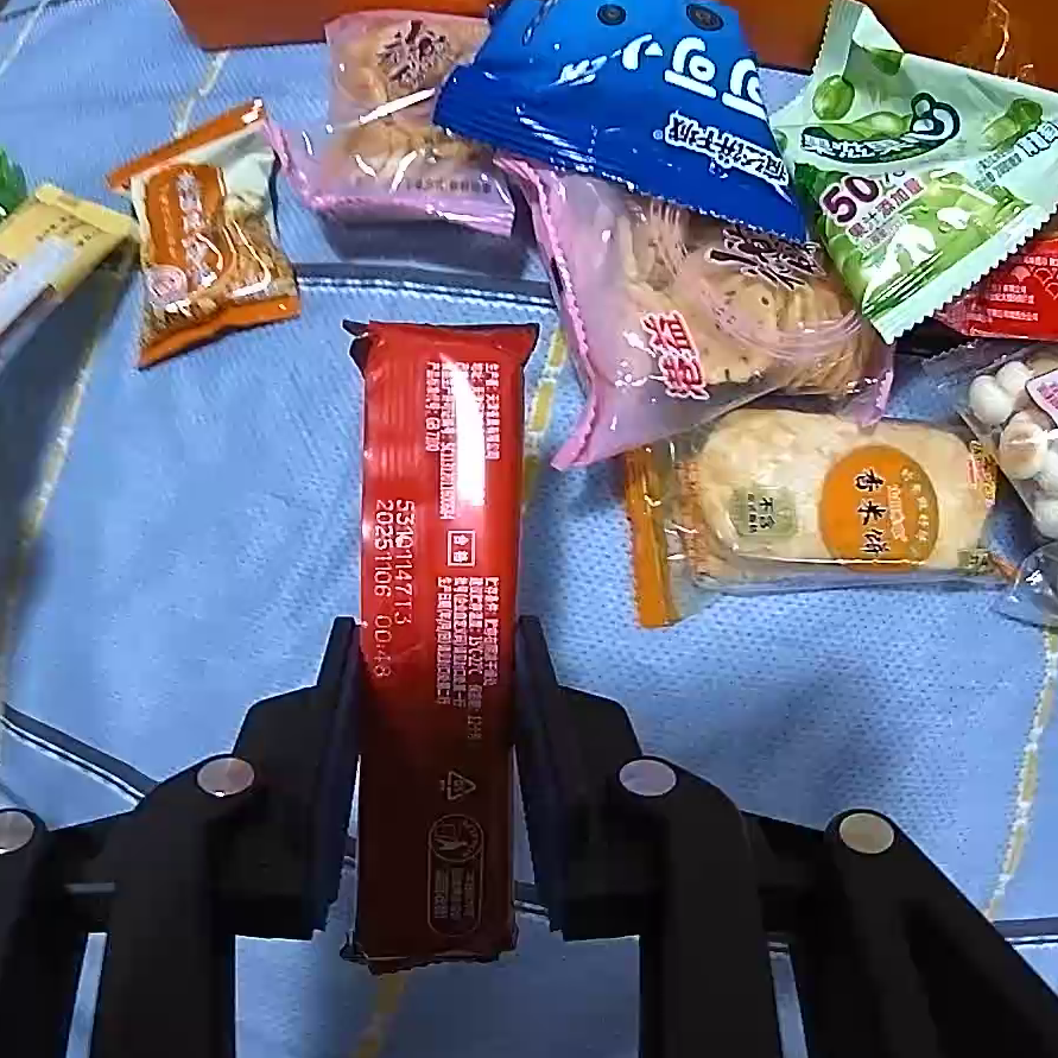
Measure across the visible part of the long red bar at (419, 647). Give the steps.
Actual span ≈ 2.5 cm
Endpoints: (359, 647), (515, 647)
Span in pixels = 515 - 359 = 156 px
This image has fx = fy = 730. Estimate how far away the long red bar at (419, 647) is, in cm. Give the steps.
Distance = focal length × actual span / span in pixels = 730 × 2.5 / 156 = 11.7 cm
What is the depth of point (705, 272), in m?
0.156
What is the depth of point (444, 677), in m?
0.112
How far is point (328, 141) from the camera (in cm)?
19.8
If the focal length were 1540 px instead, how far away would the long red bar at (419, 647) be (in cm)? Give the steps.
Distance = focal length × actual span / span in pixels = 1540 × 2.5 / 156 = 24.7 cm
